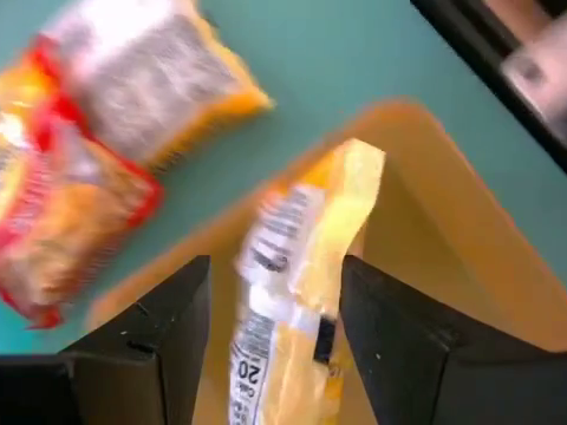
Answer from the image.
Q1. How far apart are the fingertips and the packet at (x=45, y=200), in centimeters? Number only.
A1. 15.9

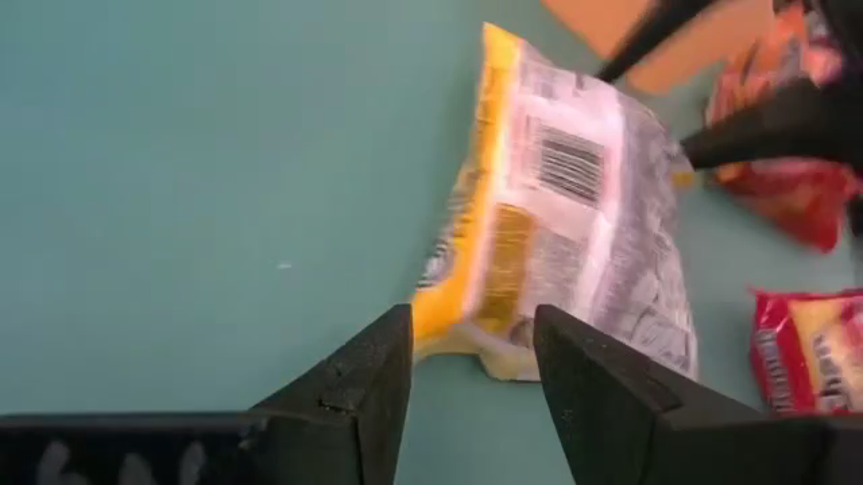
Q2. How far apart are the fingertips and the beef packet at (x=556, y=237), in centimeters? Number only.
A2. 4.0

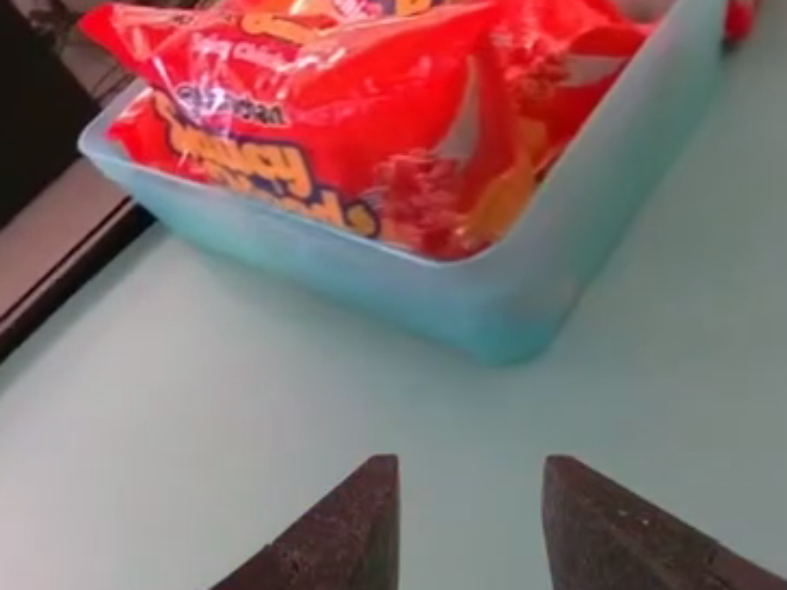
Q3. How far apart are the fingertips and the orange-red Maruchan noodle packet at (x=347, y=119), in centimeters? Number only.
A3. 14.3

